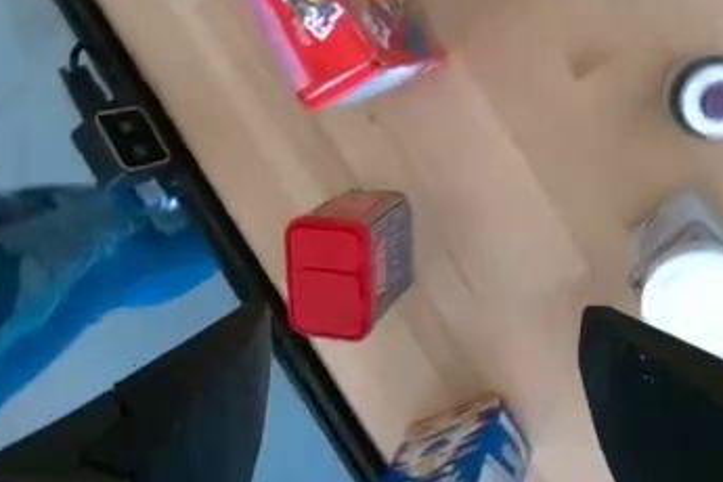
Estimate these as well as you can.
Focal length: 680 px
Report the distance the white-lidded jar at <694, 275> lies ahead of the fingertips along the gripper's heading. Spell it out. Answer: fifteen centimetres
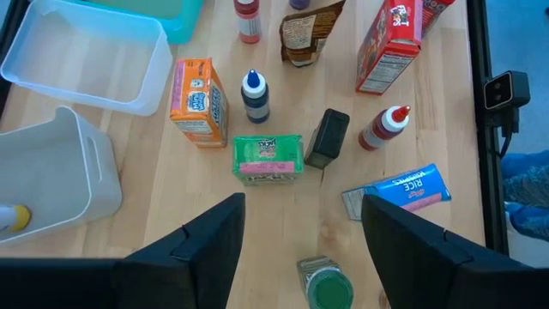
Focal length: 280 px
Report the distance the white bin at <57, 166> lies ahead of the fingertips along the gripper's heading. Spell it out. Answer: twenty-six centimetres
